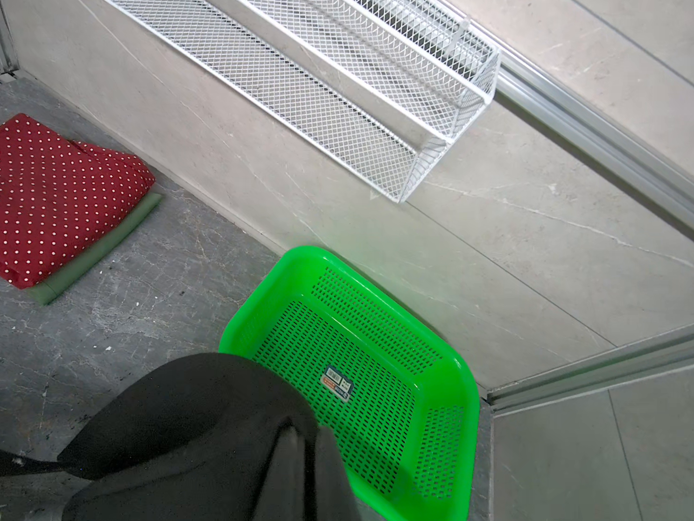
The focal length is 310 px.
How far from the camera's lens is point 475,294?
1.767ft

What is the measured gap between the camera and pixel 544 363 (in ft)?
1.917

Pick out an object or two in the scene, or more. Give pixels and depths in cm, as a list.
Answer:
- olive green skirt (96, 258): 42.1 cm

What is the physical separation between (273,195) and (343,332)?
259 millimetres

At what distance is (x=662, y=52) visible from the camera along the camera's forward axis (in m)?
0.312

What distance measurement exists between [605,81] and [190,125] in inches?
21.58

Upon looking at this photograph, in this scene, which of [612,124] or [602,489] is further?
[602,489]

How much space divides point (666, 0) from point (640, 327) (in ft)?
1.224

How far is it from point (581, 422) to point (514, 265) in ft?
0.860

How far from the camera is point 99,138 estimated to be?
0.535m

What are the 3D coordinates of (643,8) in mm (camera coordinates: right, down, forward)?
(247, -198, 299)

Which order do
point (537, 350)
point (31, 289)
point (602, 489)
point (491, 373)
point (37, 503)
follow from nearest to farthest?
point (37, 503), point (31, 289), point (602, 489), point (537, 350), point (491, 373)

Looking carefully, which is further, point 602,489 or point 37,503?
point 602,489

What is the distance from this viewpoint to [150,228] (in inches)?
19.59

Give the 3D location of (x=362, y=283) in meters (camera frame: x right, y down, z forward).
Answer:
(0.021, 0.036, 0.525)

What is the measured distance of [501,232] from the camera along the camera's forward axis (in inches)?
18.19

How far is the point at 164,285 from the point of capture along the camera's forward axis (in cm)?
46.2

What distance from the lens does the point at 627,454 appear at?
0.469m
